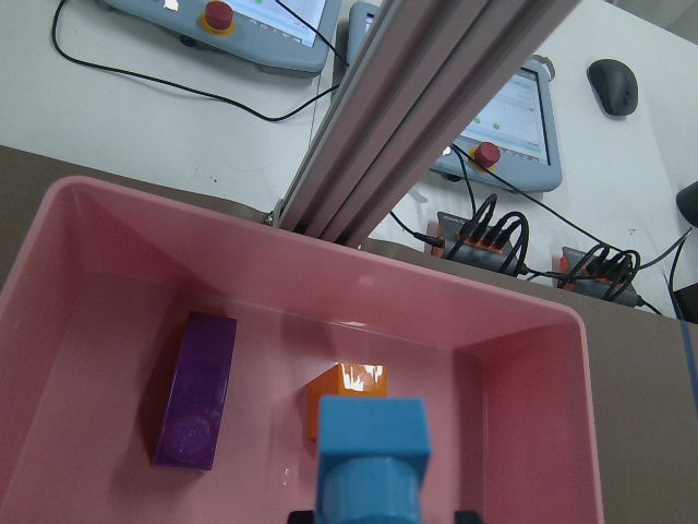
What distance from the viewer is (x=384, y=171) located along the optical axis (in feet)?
0.962

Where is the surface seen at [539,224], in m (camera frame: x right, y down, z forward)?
(0.245, -0.052, 0.654)

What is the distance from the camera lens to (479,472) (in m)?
0.373

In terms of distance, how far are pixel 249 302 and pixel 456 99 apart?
20.1 centimetres

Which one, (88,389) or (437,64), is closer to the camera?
(437,64)

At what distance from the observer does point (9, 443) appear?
0.849 ft

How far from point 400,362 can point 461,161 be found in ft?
1.008

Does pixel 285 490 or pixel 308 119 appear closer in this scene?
pixel 285 490

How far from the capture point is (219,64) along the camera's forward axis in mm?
574

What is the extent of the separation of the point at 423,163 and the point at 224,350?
0.533 feet

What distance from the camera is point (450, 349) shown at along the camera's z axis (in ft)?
1.327

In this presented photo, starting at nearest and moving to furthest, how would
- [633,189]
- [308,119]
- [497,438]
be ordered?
[497,438], [308,119], [633,189]

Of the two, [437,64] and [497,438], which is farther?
[497,438]

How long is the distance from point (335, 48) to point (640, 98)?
0.567 meters

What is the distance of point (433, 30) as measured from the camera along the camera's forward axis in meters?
0.207

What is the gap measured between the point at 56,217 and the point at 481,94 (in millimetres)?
215

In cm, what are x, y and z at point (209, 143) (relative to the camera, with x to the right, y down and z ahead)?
(-14.5, -12.6, 52.9)

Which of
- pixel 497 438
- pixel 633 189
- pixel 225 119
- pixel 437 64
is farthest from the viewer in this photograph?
pixel 633 189

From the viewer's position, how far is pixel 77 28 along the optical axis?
0.528 metres

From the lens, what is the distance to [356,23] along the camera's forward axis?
0.634m

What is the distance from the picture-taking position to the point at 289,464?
1.076 ft

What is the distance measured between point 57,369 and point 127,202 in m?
0.117

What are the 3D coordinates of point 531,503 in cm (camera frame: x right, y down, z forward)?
(11.8, 15.4, 32.7)
